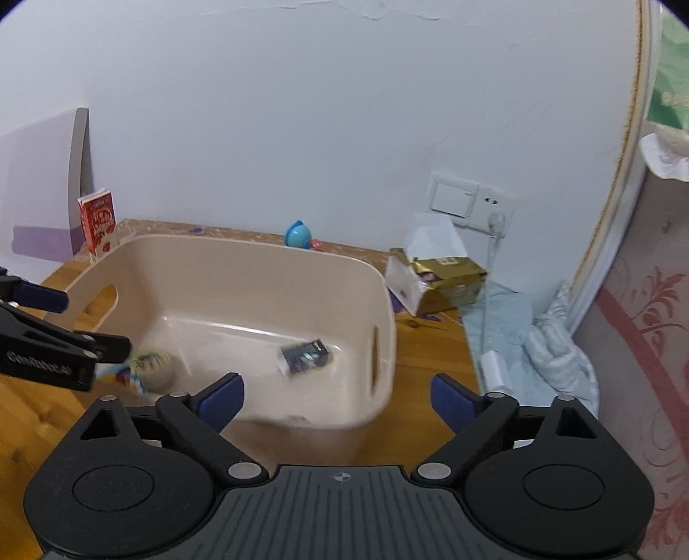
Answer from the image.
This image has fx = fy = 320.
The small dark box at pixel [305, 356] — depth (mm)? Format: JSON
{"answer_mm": 340}
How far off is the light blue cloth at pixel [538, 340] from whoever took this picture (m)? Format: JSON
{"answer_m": 0.499}
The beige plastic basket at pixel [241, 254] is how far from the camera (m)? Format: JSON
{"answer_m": 0.332}
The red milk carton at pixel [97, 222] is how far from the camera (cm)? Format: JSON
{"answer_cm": 40.9}
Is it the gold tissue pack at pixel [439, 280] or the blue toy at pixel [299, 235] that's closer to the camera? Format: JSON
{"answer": "gold tissue pack"}
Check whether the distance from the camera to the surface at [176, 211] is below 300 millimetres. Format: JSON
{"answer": false}
